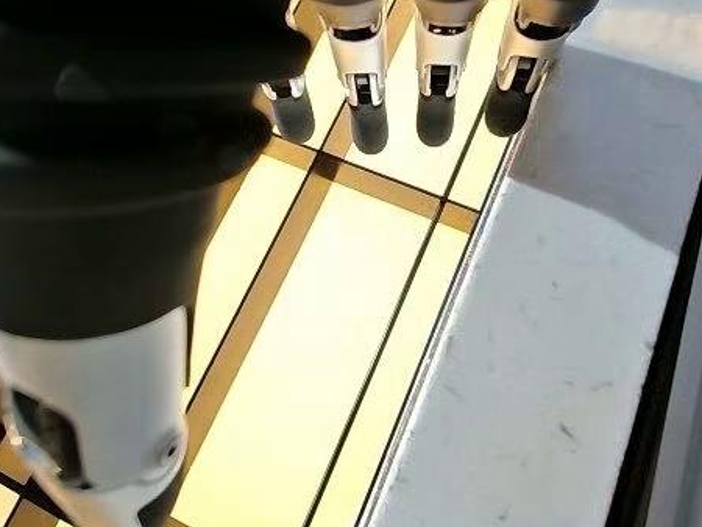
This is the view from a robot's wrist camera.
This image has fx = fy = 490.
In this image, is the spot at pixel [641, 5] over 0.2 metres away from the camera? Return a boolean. False
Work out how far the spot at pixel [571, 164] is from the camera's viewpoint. 12.2 centimetres
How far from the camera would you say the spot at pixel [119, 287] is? 6.3 centimetres
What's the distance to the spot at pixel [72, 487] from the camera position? 7.9 centimetres
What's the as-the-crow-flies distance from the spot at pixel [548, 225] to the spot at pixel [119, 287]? 9.5 centimetres
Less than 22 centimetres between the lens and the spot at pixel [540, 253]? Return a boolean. True
